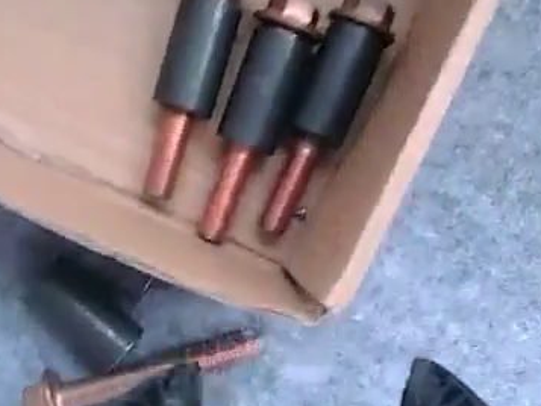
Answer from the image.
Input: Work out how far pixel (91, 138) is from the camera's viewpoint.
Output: ~21.1 centimetres.
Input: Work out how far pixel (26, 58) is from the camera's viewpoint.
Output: ~21.0 centimetres.
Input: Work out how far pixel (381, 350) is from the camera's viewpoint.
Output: ~22.1 centimetres.
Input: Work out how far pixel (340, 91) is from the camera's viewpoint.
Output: ~19.8 centimetres.
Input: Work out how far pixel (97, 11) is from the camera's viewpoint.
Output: ~21.2 centimetres.
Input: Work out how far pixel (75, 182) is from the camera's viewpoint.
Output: ~20.4 centimetres.
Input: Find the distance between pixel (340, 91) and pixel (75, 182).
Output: ~8.2 centimetres.
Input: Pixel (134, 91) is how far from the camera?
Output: ~21.2 centimetres.
